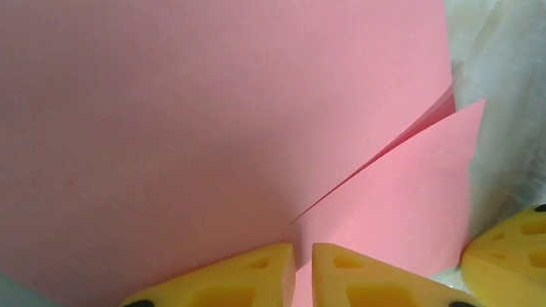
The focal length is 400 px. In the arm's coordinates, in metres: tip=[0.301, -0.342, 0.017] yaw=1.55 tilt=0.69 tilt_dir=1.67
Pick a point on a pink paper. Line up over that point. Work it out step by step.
Pink paper: at (213, 41)
Spot straight below the gripper: (295, 256)
Gap right in the picture ≈ -0.017 m
Gap up in the picture ≈ 0.054 m
Picture right, in the arm's axes = (cos(yaw), sin(yaw)) = (cos(1.55), sin(1.55)) = (0.021, 1.000)
Picture up, in the arm's axes = (-sin(yaw), cos(yaw)) = (-1.000, 0.021)
Move = gap right × picture right + gap up × picture up = -0.017 × (0.021, 1.000) + 0.054 × (-1.000, 0.021) = (-0.054, -0.016) m
Goal = tip + move = (0.301, -0.342) + (-0.054, -0.016) = (0.247, -0.358) m
Length of the move = √((-0.054)² + (-0.016)²) = 0.056 m
Lined up before moving (within 0.02 m)? 0.056 ≥ 0.02, so no
